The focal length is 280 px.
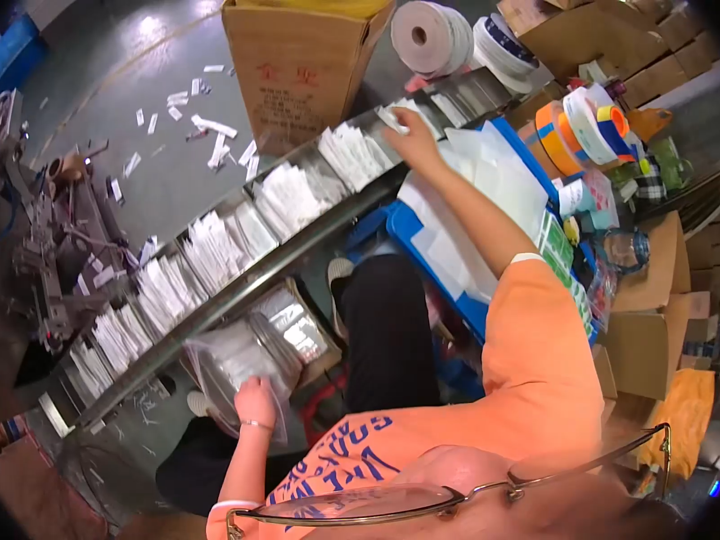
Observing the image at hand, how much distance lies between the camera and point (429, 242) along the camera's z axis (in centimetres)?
44.1

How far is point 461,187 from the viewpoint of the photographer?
13.60 inches

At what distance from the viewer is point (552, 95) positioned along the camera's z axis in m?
0.76

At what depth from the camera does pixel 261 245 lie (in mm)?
501

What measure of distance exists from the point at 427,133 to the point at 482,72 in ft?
1.76

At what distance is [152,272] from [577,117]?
965 mm

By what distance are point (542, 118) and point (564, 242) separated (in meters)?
0.37

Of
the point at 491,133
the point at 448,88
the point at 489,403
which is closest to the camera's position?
the point at 489,403

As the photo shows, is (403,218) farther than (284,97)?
No

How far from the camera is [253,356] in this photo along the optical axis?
19.55 inches

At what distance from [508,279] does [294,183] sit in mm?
372

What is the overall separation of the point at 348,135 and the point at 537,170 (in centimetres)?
46.9

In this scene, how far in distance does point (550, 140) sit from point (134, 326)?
1.08m

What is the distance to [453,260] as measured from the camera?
0.45 m

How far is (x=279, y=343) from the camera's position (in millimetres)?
675

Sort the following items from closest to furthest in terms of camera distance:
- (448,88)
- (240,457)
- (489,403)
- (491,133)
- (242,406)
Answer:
(489,403) < (240,457) < (242,406) < (491,133) < (448,88)

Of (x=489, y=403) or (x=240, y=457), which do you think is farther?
(x=240, y=457)

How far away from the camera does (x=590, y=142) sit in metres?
0.45

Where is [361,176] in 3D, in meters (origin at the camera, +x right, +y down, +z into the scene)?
(0.003, -0.164, 0.471)

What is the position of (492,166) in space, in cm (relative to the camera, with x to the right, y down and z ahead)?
(25.9, -19.9, 46.9)

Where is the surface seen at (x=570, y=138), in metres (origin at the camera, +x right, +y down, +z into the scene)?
(0.595, -0.364, 0.543)

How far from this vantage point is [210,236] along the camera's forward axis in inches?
16.16
